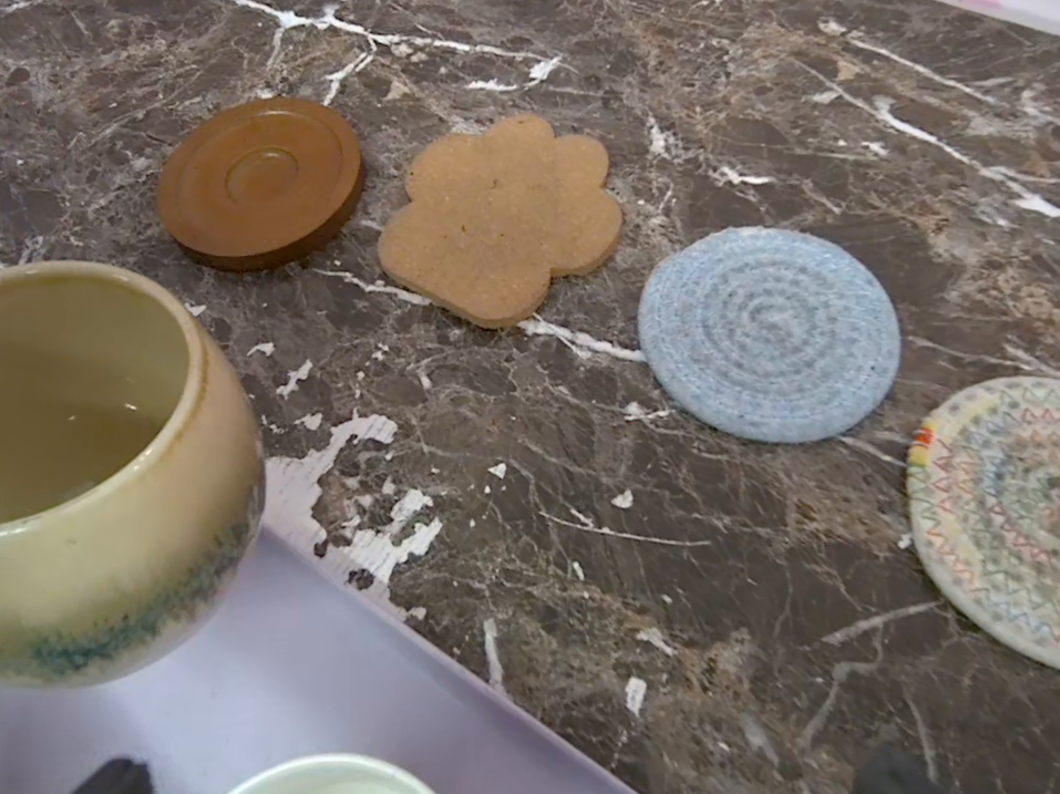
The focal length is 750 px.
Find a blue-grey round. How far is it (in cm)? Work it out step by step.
Pixel: (770, 333)
Endpoints: (638, 336), (901, 336)
Span in the image = 901 - 638 = 263 px
Physical span ≈ 11.0 cm
Depth = focal length × physical span / span in the image = 750 × 11.0 / 263 = 31.4 cm
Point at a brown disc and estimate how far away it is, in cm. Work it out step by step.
Pixel: (260, 181)
Endpoints: (159, 218), (361, 150)
Span in the image = √((361 - 159)² + (218 - 150)²) = 213 px
Physical span ≈ 11.0 cm
Depth = focal length × physical span / span in the image = 750 × 11.0 / 213 = 38.7 cm
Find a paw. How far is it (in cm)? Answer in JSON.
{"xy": [498, 219], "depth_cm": 37.1}
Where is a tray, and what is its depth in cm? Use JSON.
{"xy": [360, 662], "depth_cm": 27.5}
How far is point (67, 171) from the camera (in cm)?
43.0
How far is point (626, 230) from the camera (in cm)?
36.9
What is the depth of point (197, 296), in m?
0.375
